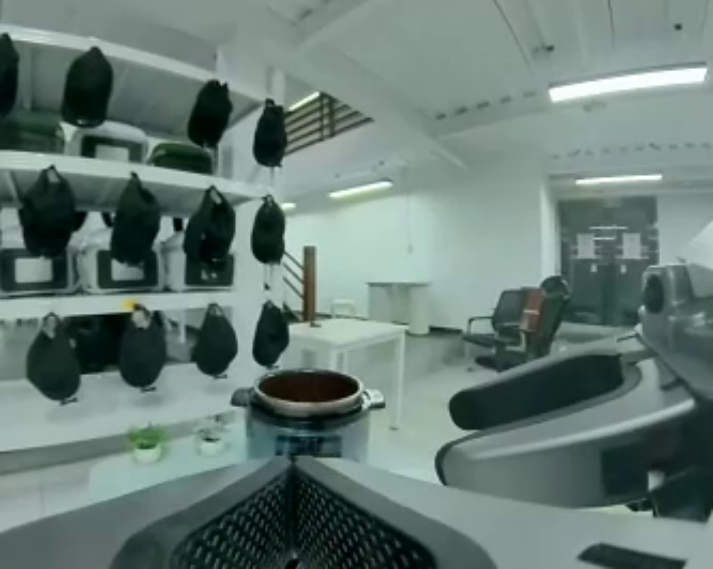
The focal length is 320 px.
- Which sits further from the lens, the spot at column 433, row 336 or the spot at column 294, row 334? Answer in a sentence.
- The more distant is the spot at column 433, row 336.
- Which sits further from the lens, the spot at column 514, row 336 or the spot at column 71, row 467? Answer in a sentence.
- The more distant is the spot at column 514, row 336.
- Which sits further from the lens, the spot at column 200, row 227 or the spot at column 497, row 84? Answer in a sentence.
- The more distant is the spot at column 497, row 84.
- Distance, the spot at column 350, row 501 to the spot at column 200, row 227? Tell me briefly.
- Around 1.1 meters.
